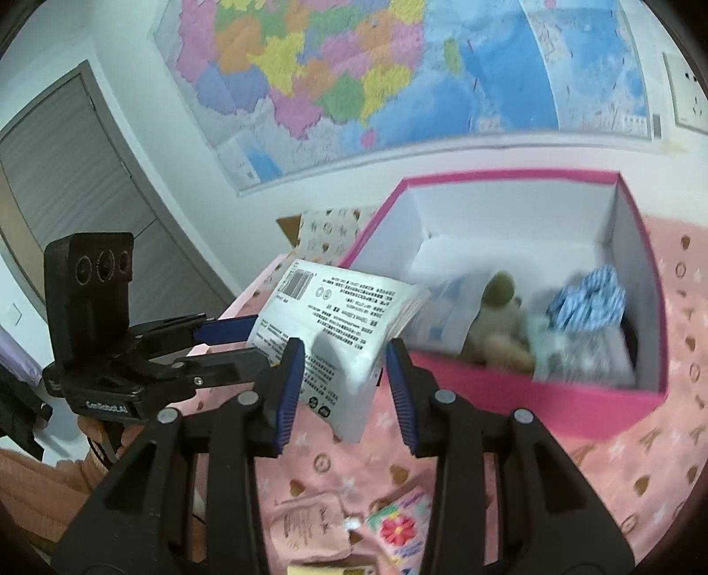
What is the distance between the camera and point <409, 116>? 313 millimetres
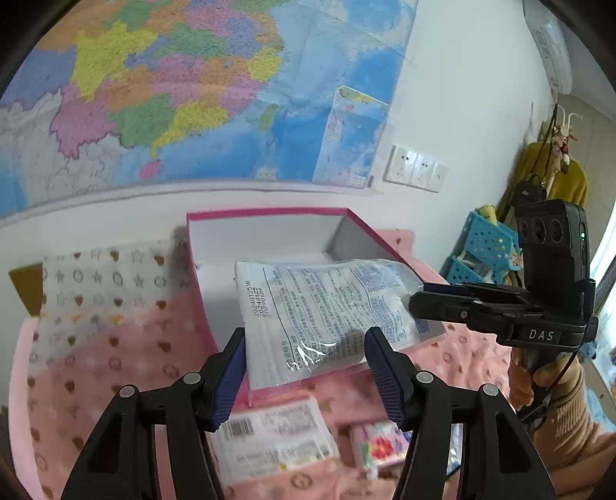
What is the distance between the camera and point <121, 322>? 254 millimetres
